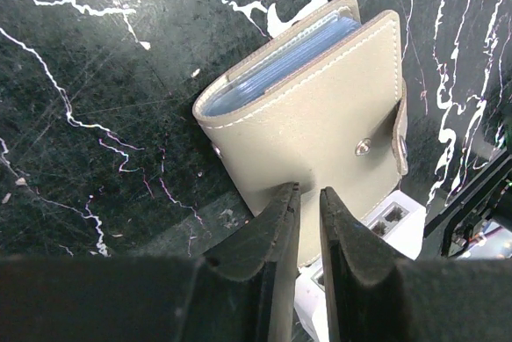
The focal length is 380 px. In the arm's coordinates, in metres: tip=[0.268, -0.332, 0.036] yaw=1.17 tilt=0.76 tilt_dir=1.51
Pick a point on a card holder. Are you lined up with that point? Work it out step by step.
Card holder: at (300, 112)
Going straight down, the gripper lands at: (305, 190)
Error right in the image ≈ -0.003 m
Error up in the image ≈ 0.038 m
Image right, in the arm's axes = (cos(yaw), sin(yaw)) = (cos(1.17), sin(1.17)) = (0.390, 0.921)
Image up, in the arm's axes = (-sin(yaw), cos(yaw)) = (-0.921, 0.390)
Move = error right × image right + error up × image up = -0.003 × (0.390, 0.921) + 0.038 × (-0.921, 0.390) = (-0.036, 0.012) m
Target = tip + move = (0.268, -0.332) + (-0.036, 0.012) = (0.232, -0.320) m
Distance to move = √((-0.036)² + 0.012²) = 0.038 m
Lined up (within 0.02 m)? 0.038 ≥ 0.02, so no
